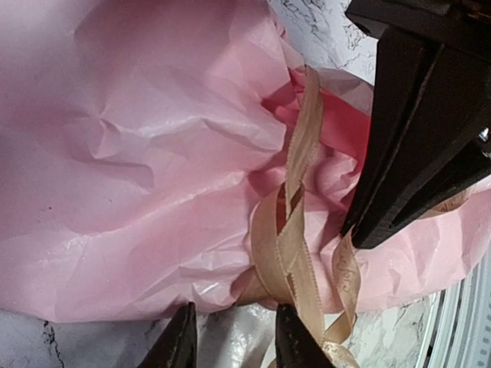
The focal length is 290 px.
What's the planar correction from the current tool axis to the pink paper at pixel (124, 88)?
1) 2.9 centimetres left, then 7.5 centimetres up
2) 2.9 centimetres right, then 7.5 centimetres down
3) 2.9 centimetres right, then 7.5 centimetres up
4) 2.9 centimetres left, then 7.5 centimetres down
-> 1) 2.9 centimetres left, then 7.5 centimetres up
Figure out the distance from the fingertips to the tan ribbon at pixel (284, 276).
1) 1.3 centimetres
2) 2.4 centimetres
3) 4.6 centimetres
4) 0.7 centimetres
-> 2) 2.4 centimetres
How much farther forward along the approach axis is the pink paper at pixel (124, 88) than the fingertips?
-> 1.1 centimetres
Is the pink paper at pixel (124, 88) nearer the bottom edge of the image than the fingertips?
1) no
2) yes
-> 1) no
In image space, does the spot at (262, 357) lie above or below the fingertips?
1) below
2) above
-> 1) below
